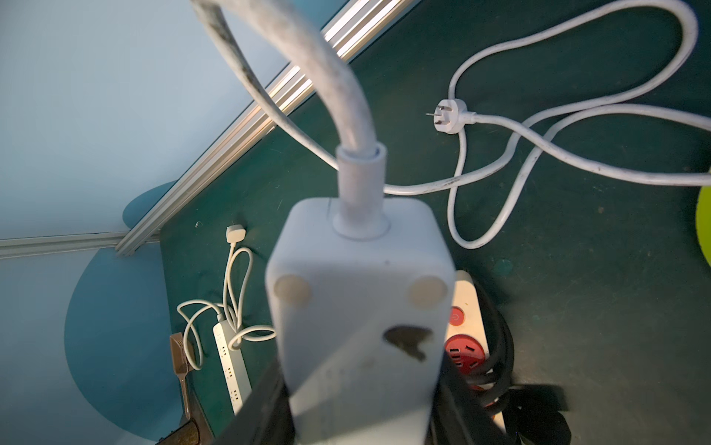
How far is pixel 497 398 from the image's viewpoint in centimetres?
22.3

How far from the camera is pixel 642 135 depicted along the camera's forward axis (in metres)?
0.21

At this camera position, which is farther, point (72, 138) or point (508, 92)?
point (72, 138)

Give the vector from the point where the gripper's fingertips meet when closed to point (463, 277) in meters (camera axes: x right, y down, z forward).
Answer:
(0.105, 0.011, 0.148)

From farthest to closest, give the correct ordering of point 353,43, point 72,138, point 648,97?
point 72,138
point 353,43
point 648,97

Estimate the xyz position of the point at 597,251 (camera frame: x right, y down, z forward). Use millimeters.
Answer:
(220, 35, 226)

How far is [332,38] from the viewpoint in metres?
0.30

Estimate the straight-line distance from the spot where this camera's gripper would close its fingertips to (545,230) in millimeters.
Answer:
243

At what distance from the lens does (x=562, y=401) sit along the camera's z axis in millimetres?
240

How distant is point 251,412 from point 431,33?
370 millimetres

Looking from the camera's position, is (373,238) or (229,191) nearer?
(373,238)

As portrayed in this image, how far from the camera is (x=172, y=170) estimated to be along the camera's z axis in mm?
531

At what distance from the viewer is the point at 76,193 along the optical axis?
1.665 feet

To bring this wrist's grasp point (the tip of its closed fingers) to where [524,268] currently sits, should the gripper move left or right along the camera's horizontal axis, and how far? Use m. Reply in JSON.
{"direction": "right", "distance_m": 0.174}

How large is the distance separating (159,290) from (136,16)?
2.537 ft

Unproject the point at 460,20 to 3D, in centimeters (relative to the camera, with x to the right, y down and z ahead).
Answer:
(12.2, -20.5, 28.9)

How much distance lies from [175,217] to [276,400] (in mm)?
829

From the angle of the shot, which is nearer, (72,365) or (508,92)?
(508,92)

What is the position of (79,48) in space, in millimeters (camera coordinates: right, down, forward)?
(-304, -165, 273)

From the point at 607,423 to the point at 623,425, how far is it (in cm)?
1.0

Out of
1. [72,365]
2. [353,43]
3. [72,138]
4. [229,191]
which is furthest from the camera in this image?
[72,365]

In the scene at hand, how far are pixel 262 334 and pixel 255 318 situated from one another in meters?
0.04

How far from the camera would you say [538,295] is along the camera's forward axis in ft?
0.82

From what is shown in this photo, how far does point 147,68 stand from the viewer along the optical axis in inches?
12.42

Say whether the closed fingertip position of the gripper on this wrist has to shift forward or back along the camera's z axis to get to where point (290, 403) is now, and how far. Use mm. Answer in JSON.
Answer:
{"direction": "back", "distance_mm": 24}

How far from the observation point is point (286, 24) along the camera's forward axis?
0.04 meters

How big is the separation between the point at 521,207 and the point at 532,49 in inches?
5.85
